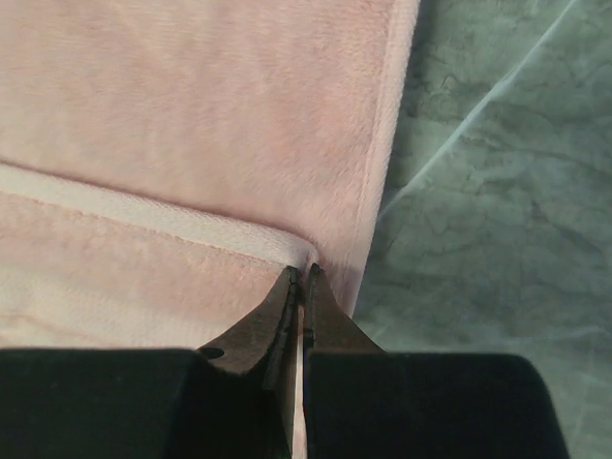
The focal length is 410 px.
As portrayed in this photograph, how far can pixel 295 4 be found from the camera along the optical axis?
0.420ft

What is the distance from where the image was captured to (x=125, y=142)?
16.0 cm

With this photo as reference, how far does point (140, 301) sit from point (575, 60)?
0.176m

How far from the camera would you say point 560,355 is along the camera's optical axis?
0.146m

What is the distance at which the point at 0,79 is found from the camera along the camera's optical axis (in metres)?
0.165

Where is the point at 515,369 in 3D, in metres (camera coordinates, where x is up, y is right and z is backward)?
(-0.011, 0.017, -0.033)

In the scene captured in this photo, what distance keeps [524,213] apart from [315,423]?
0.412 ft

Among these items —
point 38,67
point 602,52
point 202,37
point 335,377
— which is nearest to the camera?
point 335,377

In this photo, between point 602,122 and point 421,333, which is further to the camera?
point 421,333

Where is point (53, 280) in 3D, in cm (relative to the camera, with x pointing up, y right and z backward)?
(-2.2, -11.0, -17.9)

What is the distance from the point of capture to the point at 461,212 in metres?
0.138

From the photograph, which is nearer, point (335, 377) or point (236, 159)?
point (335, 377)

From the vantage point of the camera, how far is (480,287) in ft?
0.477

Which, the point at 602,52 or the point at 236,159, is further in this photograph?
the point at 236,159

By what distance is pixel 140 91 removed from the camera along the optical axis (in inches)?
6.00

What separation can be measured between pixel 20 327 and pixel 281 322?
0.157m

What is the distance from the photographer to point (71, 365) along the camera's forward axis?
3.4cm

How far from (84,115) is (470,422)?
0.175 meters

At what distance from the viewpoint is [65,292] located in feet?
0.586

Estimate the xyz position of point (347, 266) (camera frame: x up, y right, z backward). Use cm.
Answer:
(-1.3, 1.5, -14.9)

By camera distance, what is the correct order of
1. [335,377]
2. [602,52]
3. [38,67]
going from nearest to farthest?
[335,377]
[602,52]
[38,67]

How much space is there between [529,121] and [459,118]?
0.068 feet

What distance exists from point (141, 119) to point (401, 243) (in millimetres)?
109
